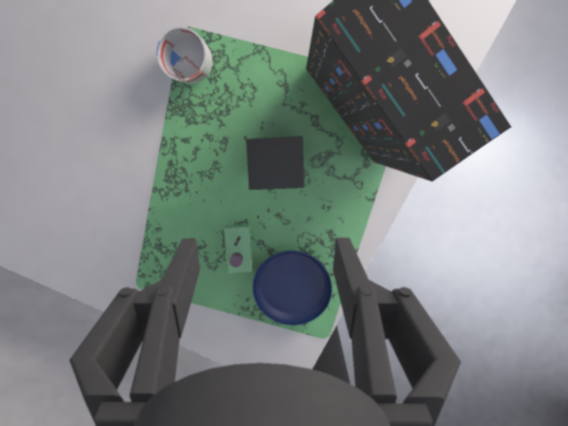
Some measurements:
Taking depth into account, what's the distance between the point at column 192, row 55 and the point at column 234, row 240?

23.9 cm

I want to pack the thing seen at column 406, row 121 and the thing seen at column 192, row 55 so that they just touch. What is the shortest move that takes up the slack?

11.4 cm

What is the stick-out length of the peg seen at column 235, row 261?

1.4 cm

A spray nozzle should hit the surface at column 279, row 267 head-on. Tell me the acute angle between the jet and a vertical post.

0°

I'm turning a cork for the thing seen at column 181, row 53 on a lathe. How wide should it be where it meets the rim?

5.4 cm

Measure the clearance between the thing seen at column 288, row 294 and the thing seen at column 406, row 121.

14.2 cm

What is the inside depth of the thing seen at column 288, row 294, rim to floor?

1.6 cm

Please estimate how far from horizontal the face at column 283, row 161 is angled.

0°

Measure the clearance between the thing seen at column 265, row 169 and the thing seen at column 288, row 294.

9.7 cm

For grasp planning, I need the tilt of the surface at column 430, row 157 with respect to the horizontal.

0°

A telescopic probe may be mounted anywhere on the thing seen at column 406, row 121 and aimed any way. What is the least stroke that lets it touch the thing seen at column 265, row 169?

5.3 cm

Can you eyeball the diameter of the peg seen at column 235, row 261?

1.6 cm

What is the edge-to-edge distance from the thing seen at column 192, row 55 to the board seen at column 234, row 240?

18.6 cm

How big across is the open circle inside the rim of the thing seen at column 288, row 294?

10.5 cm

